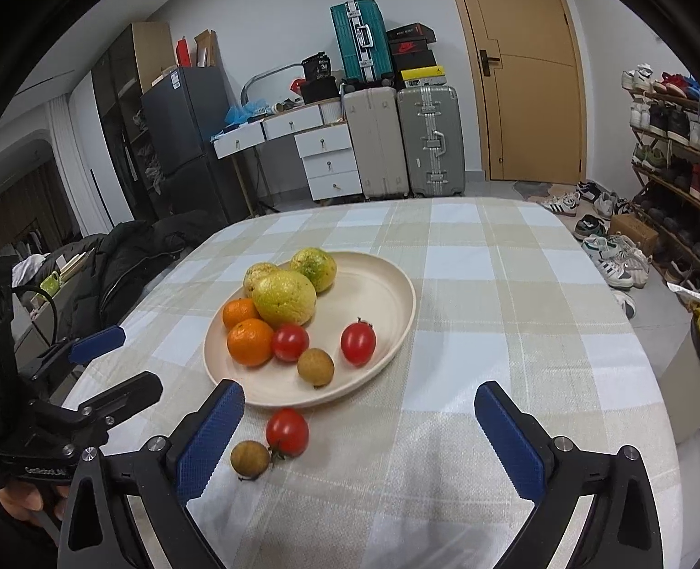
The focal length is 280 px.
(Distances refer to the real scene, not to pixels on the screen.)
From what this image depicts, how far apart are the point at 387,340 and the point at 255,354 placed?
0.109m

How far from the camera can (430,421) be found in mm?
163

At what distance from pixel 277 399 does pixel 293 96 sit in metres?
2.233

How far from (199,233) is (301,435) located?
94.6 centimetres

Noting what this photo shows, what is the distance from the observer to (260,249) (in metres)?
0.454

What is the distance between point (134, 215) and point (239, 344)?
307.7 centimetres

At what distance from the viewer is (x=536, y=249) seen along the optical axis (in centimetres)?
29.6

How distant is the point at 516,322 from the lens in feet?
0.698

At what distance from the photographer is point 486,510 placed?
10.4 centimetres

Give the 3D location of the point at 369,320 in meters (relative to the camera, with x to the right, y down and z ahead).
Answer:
(0.018, 0.033, 0.251)

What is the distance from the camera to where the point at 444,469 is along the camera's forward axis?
0.133 m

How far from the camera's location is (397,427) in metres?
0.165

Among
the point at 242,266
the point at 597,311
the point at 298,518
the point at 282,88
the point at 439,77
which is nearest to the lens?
the point at 298,518

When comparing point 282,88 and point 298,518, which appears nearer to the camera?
point 298,518

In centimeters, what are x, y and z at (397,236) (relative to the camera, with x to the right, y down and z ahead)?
(6.5, -6.8, 38.5)

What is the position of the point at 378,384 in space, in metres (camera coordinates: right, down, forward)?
(0.021, 0.074, 0.197)

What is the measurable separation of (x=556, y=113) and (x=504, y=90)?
0.476 meters

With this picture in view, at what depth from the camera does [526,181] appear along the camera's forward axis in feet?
5.786

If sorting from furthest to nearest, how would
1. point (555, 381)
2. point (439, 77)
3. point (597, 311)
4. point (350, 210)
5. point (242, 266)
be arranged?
1. point (439, 77)
2. point (350, 210)
3. point (242, 266)
4. point (597, 311)
5. point (555, 381)

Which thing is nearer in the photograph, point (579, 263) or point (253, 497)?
point (253, 497)

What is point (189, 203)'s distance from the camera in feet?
6.659

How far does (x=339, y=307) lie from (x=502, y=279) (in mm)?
173

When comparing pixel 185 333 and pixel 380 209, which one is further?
pixel 380 209
